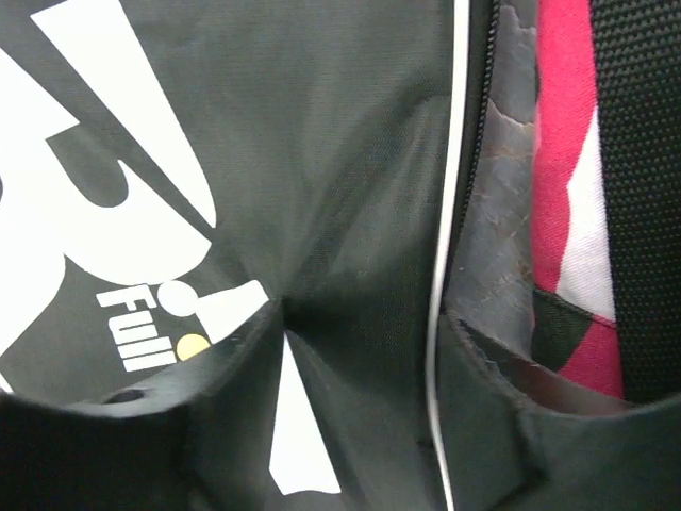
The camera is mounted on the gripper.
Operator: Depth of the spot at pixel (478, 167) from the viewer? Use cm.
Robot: 12.9 centimeters
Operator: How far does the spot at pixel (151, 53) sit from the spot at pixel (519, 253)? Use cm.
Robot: 11.8 centimeters
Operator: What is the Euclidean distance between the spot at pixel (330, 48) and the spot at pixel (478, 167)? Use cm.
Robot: 5.2 centimeters
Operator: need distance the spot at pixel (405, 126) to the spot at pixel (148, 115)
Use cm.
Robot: 7.1 centimeters
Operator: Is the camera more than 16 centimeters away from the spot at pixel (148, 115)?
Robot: no
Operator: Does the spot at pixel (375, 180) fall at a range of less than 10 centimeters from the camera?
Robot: no
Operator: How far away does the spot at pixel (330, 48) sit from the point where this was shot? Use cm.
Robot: 11.6 centimeters
